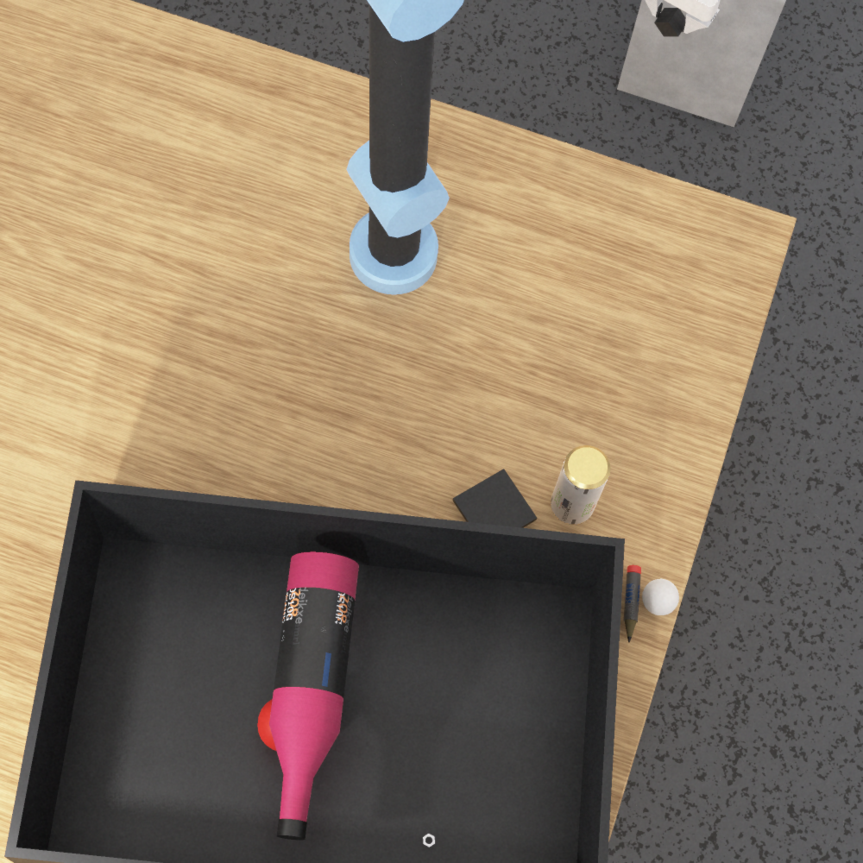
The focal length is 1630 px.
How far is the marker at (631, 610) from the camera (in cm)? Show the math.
Actual size ≈ 9.1 cm
Endpoints: (629, 642), (634, 565)
Apparent size = √((634 - 629)² + (642 - 565)²) = 77 px
Distance = focal length · actual size / apparent size = 1630 · 9.1 / 77 = 192.6 cm
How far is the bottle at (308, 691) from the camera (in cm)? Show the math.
Actual size ≈ 30.4 cm
Endpoints: (290, 839), (326, 553)
Apparent size = √((326 - 290)² + (839 - 553)²) = 288 px
Distance = focal length · actual size / apparent size = 1630 · 30.4 / 288 = 172.1 cm
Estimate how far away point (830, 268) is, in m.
2.855
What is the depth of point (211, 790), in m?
1.815
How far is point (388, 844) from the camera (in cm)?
180.3
